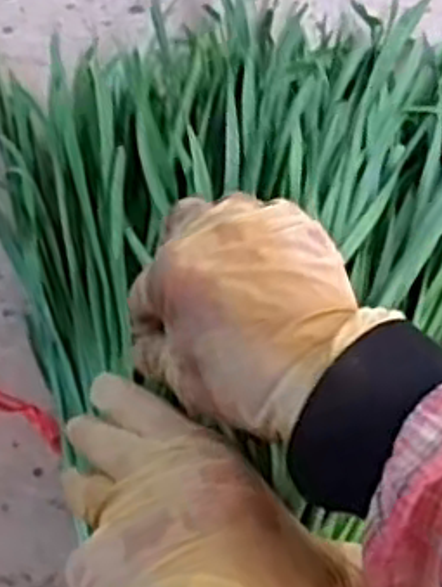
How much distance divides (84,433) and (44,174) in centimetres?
17.7

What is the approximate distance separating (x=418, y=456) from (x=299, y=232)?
0.399 feet

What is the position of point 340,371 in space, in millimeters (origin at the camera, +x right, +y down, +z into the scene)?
(41, 26, 339)

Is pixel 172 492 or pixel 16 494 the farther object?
pixel 16 494

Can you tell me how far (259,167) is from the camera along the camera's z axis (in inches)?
19.86

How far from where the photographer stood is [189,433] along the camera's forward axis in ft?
1.267

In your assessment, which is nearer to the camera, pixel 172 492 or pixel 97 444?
pixel 172 492

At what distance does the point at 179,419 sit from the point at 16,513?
11.5cm

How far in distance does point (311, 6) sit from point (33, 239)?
0.279 m

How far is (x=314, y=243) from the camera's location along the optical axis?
39.7 cm

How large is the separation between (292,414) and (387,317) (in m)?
0.054

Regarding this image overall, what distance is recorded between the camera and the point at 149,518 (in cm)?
36.0

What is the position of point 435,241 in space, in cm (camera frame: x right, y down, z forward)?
(10.5, -2.5, 48.2)

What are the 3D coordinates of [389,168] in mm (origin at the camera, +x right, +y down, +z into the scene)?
(91, -68, 535)

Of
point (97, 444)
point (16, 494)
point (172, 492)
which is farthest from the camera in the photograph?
point (16, 494)

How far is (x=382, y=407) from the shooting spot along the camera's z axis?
0.334 metres

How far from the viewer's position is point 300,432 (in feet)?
1.112

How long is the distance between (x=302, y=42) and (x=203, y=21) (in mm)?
74

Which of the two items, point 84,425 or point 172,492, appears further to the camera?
point 84,425

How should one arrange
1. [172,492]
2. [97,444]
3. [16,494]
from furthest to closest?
[16,494] > [97,444] > [172,492]

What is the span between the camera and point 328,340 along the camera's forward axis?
1.139ft

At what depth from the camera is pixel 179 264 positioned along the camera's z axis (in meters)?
0.372

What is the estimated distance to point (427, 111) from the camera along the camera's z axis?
59.4 centimetres
